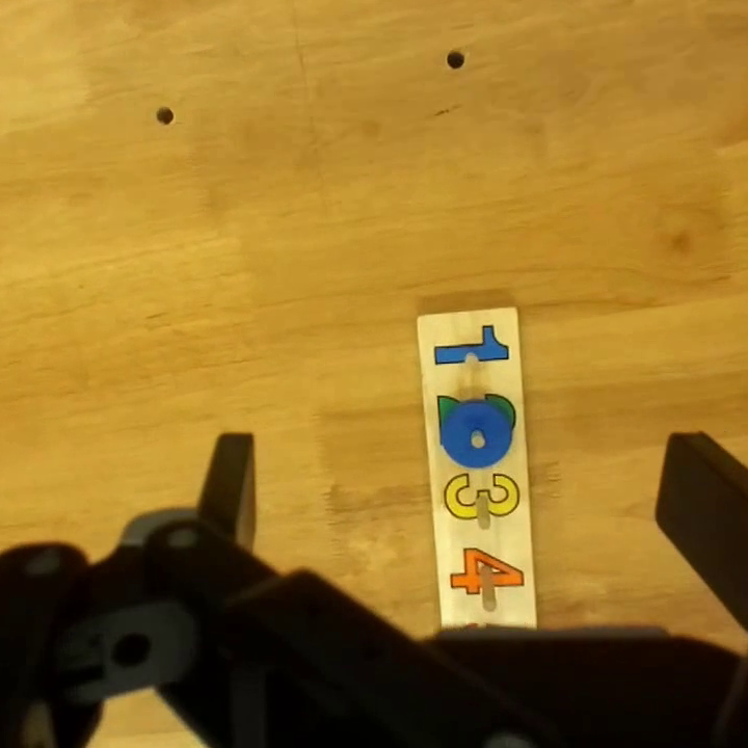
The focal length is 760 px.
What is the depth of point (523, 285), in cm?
41.2
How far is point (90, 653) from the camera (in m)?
0.108
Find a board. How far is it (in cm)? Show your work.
Position in the image: (465, 339)
Edge pixels: (429, 473), (527, 466)
Span in the image = √((527 − 429)² + (473 − 466)²) = 98 px
Real span ≈ 5.4 cm
Distance = focal length × real span ÷ span in the image = 760 × 5.4 ÷ 98 = 41.9 cm
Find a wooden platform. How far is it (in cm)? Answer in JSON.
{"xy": [8, 284], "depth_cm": 45.6}
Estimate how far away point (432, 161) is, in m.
0.406
